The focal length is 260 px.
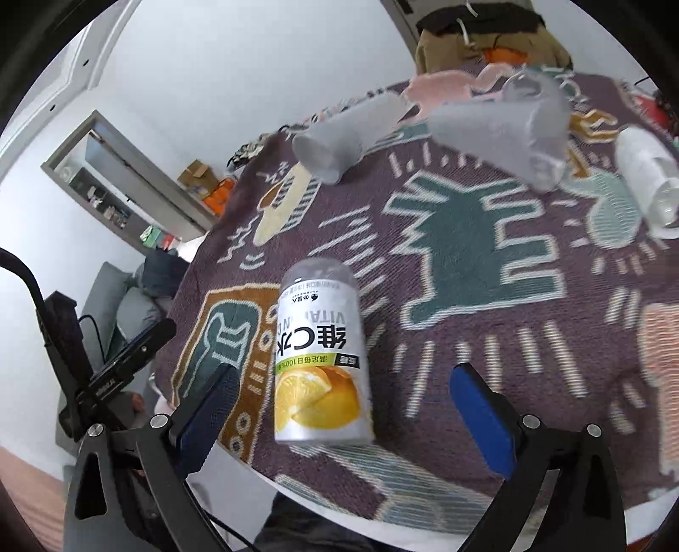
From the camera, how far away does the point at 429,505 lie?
11.7cm

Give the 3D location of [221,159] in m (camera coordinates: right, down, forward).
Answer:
(-1.142, -1.238, 2.027)

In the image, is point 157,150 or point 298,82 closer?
point 298,82

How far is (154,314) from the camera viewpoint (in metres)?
1.147

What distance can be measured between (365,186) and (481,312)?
0.212 metres

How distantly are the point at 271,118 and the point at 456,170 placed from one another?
76.15 inches

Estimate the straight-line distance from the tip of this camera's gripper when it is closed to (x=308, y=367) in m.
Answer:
0.024

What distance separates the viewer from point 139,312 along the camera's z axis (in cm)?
118.8

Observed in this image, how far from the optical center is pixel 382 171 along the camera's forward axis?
0.992 ft

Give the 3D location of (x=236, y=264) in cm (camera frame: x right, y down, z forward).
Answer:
(-16.1, -4.2, 36.8)

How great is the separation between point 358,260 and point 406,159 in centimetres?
16.0

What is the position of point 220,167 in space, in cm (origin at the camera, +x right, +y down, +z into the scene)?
(-118.6, -120.4, 211.5)

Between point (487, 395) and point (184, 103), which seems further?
point (184, 103)

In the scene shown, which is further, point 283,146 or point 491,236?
point 283,146

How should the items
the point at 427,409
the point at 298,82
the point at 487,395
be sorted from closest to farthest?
the point at 487,395 → the point at 427,409 → the point at 298,82

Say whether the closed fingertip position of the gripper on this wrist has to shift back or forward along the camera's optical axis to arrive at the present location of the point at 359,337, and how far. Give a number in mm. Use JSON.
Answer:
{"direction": "forward", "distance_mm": 30}

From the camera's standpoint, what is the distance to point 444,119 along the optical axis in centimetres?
22.6

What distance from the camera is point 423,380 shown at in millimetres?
164

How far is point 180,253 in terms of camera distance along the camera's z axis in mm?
2916

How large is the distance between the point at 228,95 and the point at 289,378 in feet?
7.102

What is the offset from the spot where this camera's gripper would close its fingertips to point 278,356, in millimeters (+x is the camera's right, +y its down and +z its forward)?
(-42, 4, 28)

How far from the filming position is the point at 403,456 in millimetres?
144

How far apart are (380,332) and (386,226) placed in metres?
0.110

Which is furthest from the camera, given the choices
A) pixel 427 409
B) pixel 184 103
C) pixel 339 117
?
pixel 184 103

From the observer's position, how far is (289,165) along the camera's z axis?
462 mm

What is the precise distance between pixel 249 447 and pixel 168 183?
288.0 centimetres

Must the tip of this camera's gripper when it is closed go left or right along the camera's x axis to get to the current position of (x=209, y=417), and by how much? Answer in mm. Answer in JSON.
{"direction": "left", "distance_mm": 51}
